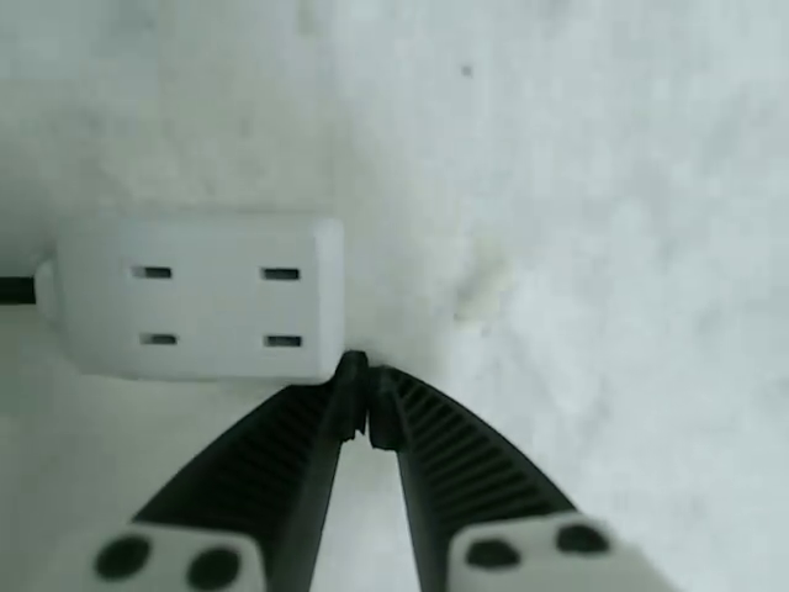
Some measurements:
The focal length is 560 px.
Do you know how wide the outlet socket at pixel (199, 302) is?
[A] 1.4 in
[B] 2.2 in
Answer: A
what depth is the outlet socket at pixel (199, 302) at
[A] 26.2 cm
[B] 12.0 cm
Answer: B
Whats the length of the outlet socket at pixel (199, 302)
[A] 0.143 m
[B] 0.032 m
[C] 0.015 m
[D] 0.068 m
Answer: D
